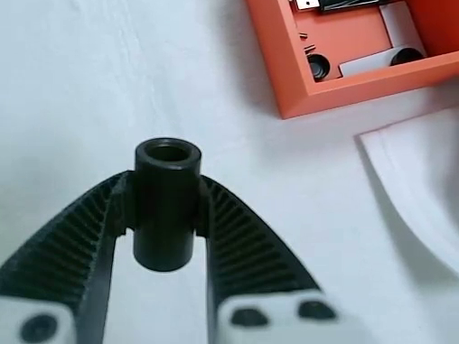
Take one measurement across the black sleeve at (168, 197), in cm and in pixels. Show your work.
Real size ≈ 4.6 cm
Endpoints: (165, 272), (171, 138)
Size in pixels = sqrt((171 - 165)^2 + (272 - 138)^2) = 134 px
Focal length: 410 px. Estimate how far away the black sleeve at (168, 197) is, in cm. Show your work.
Depth = focal length * real size / size in pixels = 410 * 4.6 / 134 = 14.1 cm
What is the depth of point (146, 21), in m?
0.258
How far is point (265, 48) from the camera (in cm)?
24.3
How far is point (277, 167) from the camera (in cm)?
23.5
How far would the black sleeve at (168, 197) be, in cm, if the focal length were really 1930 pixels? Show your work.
Depth = focal length * real size / size in pixels = 1930 * 4.6 / 134 = 66.3 cm
